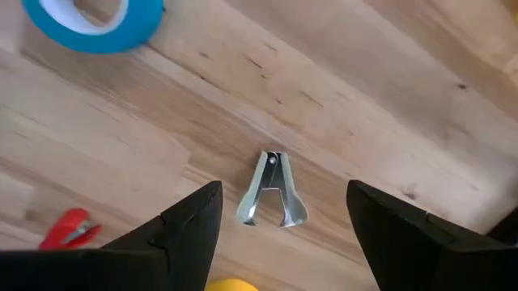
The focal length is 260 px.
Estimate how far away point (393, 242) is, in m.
0.075
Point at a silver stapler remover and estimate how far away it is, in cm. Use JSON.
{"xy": [272, 174], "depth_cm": 19.2}
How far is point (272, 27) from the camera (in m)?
0.159
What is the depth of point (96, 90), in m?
0.167
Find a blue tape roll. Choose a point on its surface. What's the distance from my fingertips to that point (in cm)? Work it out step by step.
Where the fingertips would meet: pixel (289, 190), depth ≈ 10.9 cm
Blue tape roll: pixel (54, 14), depth ≈ 14.5 cm
Ahead = object depth − fingertip depth = 14.5 − 10.9 = 3.6 cm
Right of the fingertips ≈ -12.8 cm
Down from the fingertips ≈ -9.2 cm
Straight-line distance = √(ahead² + right² + down²) = √(3.6² + (-12.8)² + (-9.2)²) = 16.2 cm
